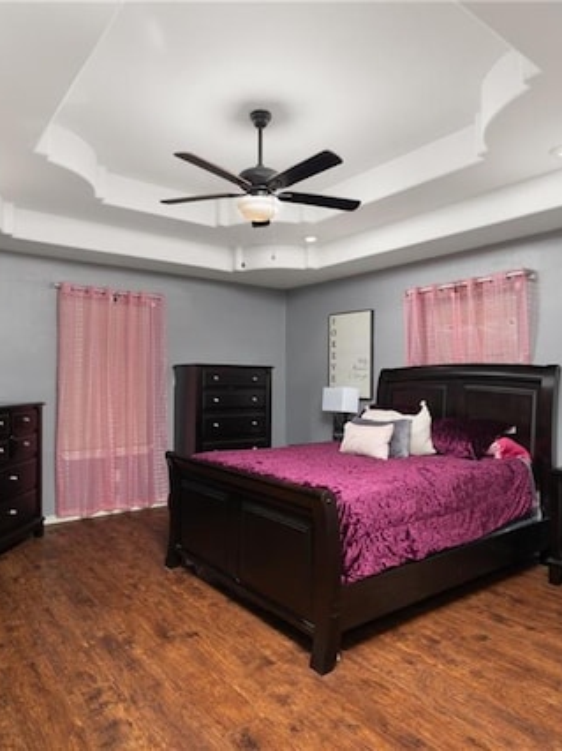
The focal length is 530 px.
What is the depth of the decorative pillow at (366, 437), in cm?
376.8
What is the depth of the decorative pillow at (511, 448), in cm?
377.9
